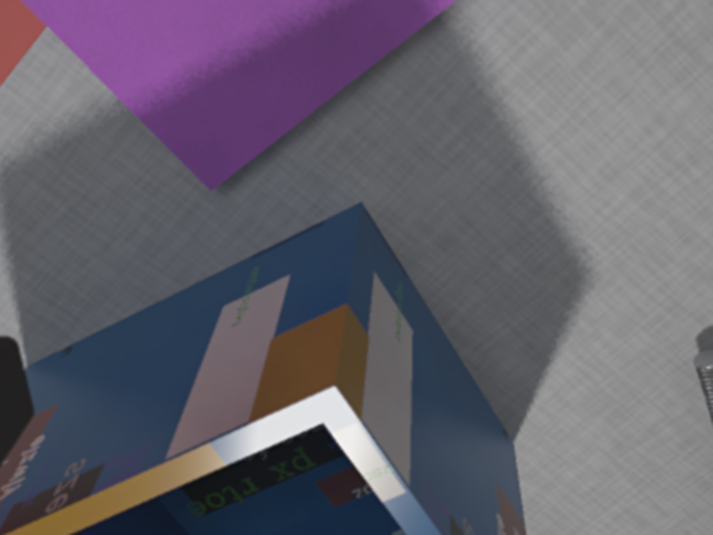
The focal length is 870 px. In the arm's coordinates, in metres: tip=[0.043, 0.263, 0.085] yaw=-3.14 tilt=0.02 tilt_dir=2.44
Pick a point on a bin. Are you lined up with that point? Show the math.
Bin: pixel (241, 396)
Spot straight below the gripper: (432, 86)
Gap right in the image ≈ -0.039 m
Gap up in the image ≈ -0.042 m
Image right, in the arm's axes = (cos(yaw), sin(yaw)) = (cos(-3.14), sin(-3.14)) = (-1.000, -0.002)
Image up, in the arm's axes = (-sin(yaw), cos(yaw)) = (0.002, -1.000)
Move = gap right * image right + gap up * image up = -0.039 * (-1.000, -0.002) + (-0.042) * (0.002, -1.000) = (0.039, 0.042) m
Goal = tip + move = (0.043, 0.263) + (0.039, 0.042) = (0.082, 0.305) m
Length of the move = sqrt(0.039^2 + 0.042^2) = 0.057 m
Lined up (within 0.02 m)? 0.057 >= 0.02, so no
